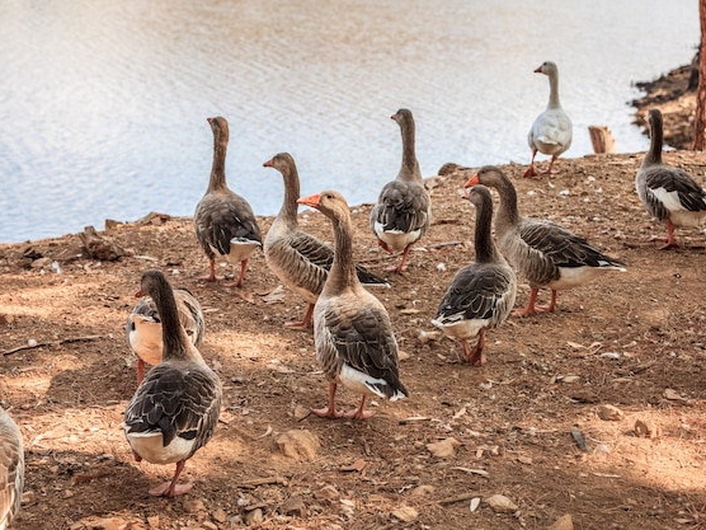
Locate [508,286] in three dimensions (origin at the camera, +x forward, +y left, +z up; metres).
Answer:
(11.94, -1.07, -0.15)

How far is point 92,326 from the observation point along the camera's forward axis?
1282cm

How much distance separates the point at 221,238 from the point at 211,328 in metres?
1.31

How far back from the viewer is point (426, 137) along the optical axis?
25382mm

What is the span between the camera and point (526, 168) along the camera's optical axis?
851 inches

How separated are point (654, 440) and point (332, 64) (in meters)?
22.9

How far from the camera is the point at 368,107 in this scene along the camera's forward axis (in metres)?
27.0

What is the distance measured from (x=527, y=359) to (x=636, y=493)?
11.4 ft

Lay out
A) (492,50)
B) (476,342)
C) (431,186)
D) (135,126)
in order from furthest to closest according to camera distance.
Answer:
(492,50), (135,126), (431,186), (476,342)

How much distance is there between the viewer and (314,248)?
1326 cm

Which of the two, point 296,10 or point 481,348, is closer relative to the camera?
point 481,348

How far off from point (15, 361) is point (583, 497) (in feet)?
14.6

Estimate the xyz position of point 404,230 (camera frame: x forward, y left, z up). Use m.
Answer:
(14.53, -0.43, 0.29)

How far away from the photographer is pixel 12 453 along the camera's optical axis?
7.77 meters

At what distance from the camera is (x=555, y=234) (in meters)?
13.4

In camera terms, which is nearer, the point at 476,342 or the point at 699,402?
the point at 699,402

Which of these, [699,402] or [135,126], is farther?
[135,126]

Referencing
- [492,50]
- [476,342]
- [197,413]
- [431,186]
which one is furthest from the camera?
[492,50]

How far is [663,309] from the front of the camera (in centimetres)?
1369

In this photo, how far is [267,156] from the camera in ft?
73.2

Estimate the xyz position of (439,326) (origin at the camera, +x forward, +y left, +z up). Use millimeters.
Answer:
(11347, -567, -398)

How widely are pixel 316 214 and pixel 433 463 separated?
32.6 ft

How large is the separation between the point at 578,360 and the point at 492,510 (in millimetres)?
3747
